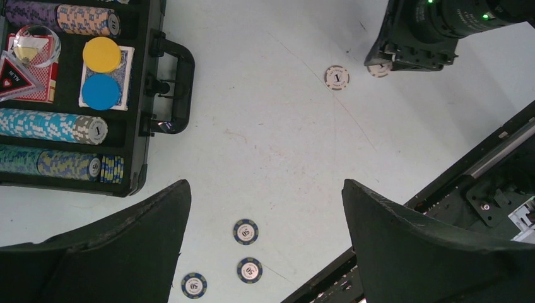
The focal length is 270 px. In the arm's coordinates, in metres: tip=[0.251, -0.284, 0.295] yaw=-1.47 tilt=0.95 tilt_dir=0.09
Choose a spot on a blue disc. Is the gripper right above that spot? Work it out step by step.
Blue disc: pixel (101, 94)
Spot straight below the gripper: (265, 175)
Gap right in the image ~ -0.226 m
Gap up in the image ~ 0.113 m
Image right, in the arm's axes = (cos(yaw), sin(yaw)) = (cos(-1.47), sin(-1.47)) = (0.101, -0.995)
Image up, in the arm's axes = (-sin(yaw), cos(yaw)) = (0.995, 0.101)
Move = gap right * image right + gap up * image up = -0.226 * (0.101, -0.995) + 0.113 * (0.995, 0.101) = (0.090, 0.236) m
Target = tip + move = (0.251, -0.284) + (0.090, 0.236) = (0.341, -0.048) m
Length of the move = sqrt(0.090**2 + 0.236**2) = 0.253 m
Lined up (within 0.02 m)? 0.253 >= 0.02, so no
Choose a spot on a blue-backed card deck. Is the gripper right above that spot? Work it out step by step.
Blue-backed card deck: pixel (121, 72)
Spot straight below the gripper: (265, 175)
Gap right in the image ~ -0.201 m
Gap up in the image ~ 0.145 m
Image right, in the arm's axes = (cos(yaw), sin(yaw)) = (cos(-1.47), sin(-1.47)) = (0.101, -0.995)
Image up, in the arm's axes = (-sin(yaw), cos(yaw)) = (0.995, 0.101)
Move = gap right * image right + gap up * image up = -0.201 * (0.101, -0.995) + 0.145 * (0.995, 0.101) = (0.124, 0.215) m
Target = tip + move = (0.251, -0.284) + (0.124, 0.215) = (0.375, -0.069) m
Length of the move = sqrt(0.124**2 + 0.215**2) = 0.248 m
Lined up (within 0.02 m)? 0.248 >= 0.02, so no
